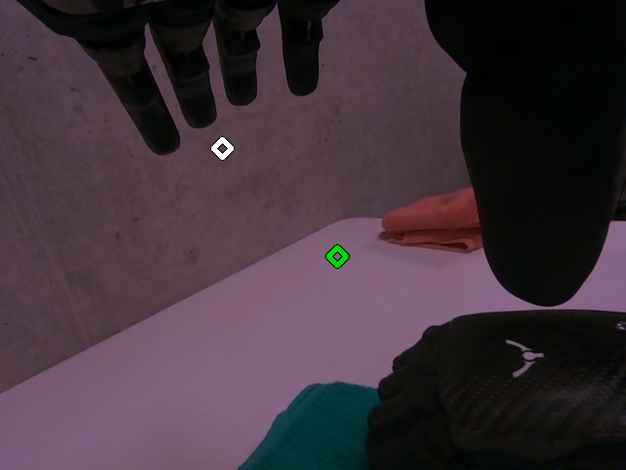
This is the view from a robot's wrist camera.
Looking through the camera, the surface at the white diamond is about 758 mm away.
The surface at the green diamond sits 748 mm from the camera.
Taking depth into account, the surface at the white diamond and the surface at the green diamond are 311 mm apart.
